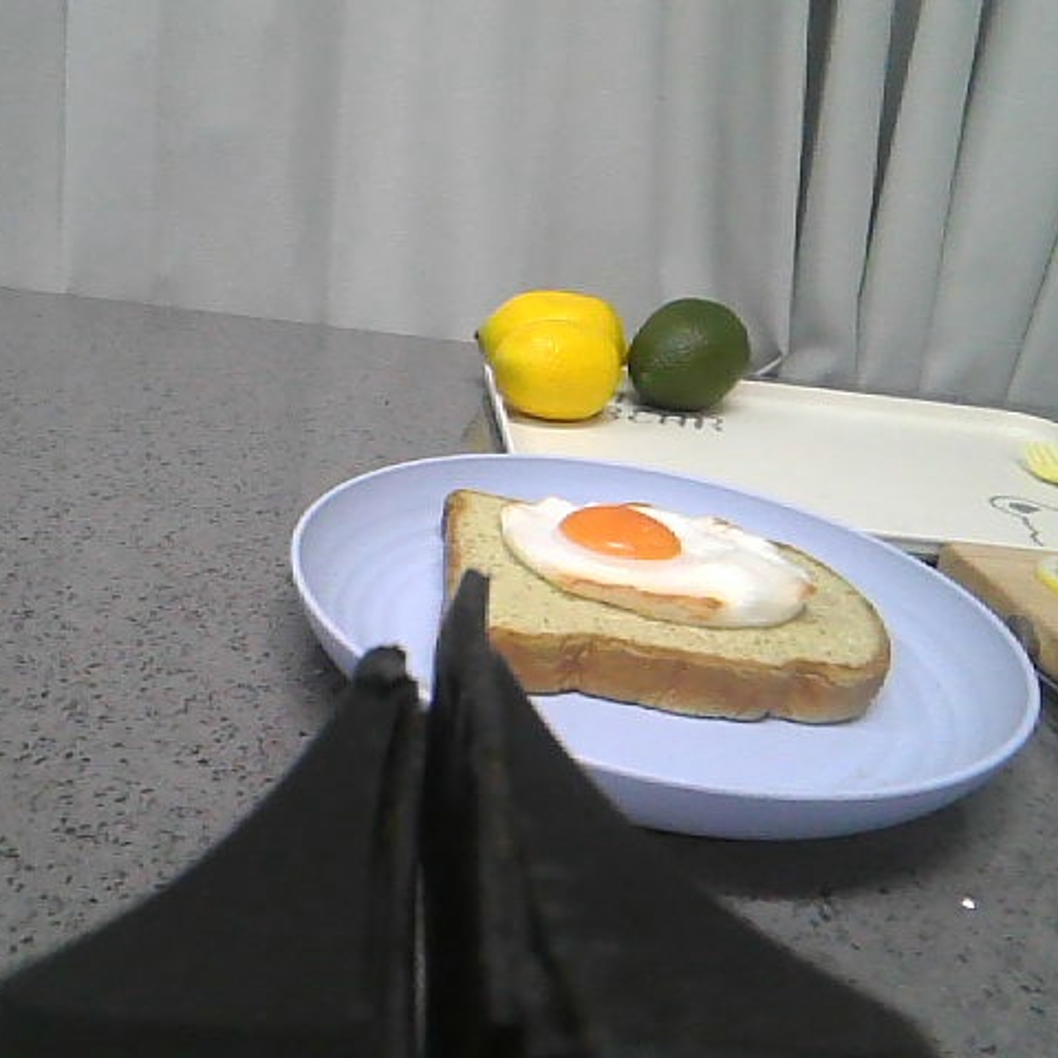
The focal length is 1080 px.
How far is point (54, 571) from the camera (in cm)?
36.4
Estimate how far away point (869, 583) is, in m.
0.386
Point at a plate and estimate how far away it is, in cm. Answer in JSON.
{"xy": [955, 710], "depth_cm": 32.2}
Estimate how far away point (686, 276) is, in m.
0.794
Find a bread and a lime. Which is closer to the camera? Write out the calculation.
Bread: pixel (812, 671), depth ≈ 31.3 cm
Lime: pixel (691, 351), depth ≈ 63.0 cm
Comparison: 31.3 < 63.0
Answer: bread
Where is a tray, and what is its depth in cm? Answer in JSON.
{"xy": [924, 474], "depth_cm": 59.6}
